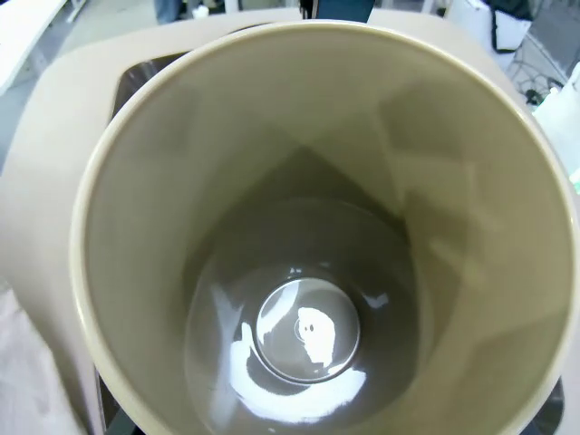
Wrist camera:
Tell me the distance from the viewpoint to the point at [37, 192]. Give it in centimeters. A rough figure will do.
23 cm
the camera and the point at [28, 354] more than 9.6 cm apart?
yes
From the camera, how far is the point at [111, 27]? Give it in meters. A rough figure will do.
1.96 m
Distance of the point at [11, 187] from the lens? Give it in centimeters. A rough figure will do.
23 cm
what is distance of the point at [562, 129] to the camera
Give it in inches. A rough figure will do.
15 in
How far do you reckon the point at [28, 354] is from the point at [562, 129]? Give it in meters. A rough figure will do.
0.70 m
